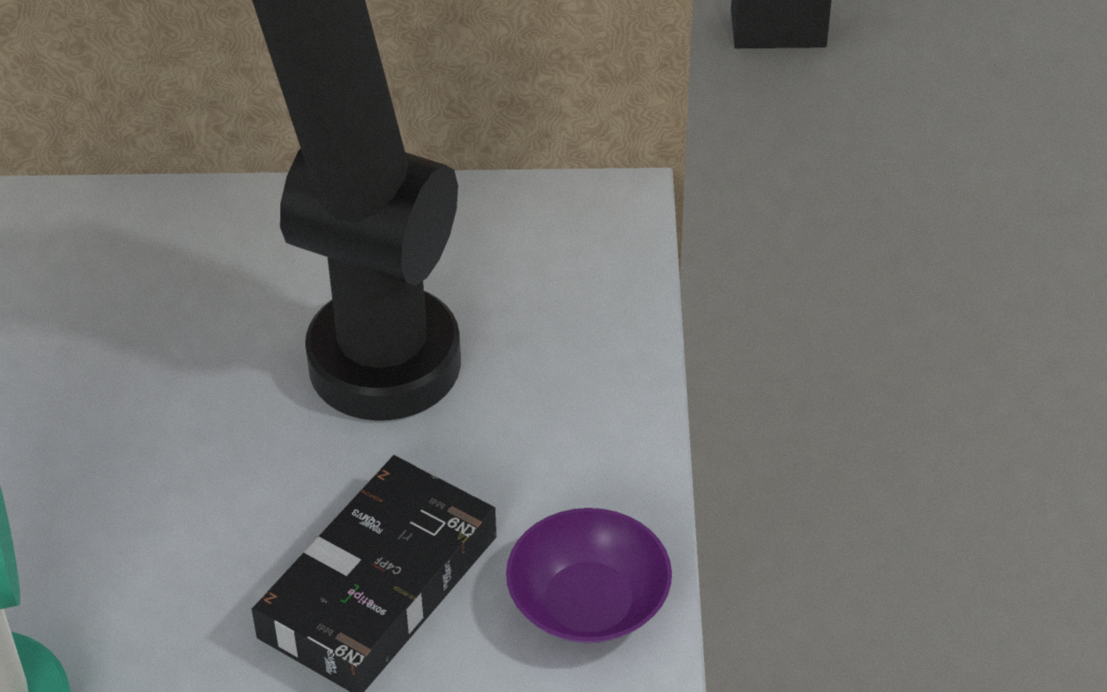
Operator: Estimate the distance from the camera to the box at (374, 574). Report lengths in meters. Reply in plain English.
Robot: Looks like 1.49m.
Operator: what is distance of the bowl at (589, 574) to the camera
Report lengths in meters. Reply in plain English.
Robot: I'd say 1.53m.
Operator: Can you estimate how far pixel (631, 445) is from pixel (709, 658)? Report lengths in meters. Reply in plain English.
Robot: The distance is about 0.72m.
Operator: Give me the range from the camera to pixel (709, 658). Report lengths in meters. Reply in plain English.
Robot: Pixel (709, 658) sits about 2.29m away.
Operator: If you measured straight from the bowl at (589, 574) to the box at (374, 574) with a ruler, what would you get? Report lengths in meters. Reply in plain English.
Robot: Roughly 0.15m.
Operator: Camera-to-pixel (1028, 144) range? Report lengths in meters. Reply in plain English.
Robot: Pixel (1028, 144) sits about 2.81m away.
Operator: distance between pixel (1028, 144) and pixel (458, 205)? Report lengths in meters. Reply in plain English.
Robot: It's about 1.23m.
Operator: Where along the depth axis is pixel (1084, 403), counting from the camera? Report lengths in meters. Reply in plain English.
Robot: 2.51m from the camera.
